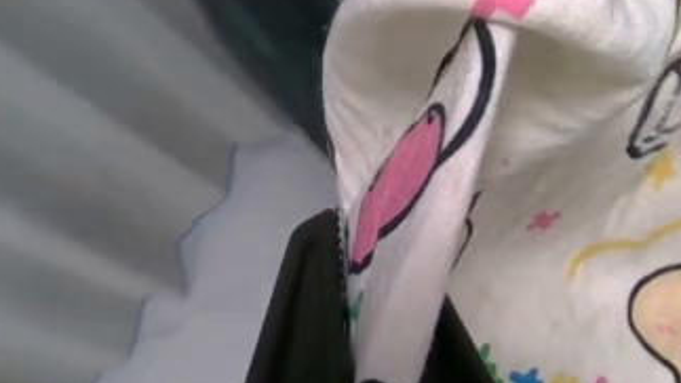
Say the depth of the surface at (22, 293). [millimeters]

1266 mm

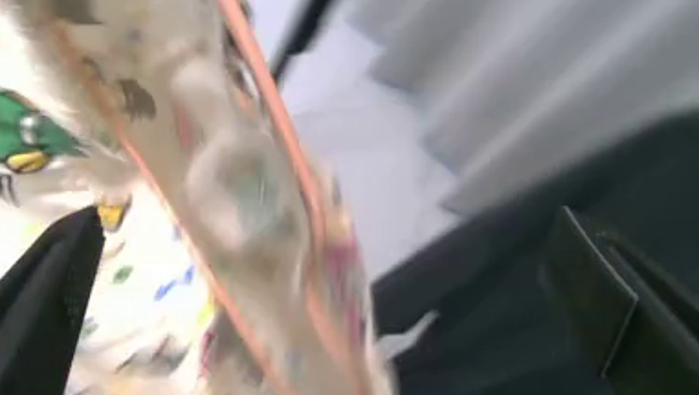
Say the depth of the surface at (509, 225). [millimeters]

509 mm

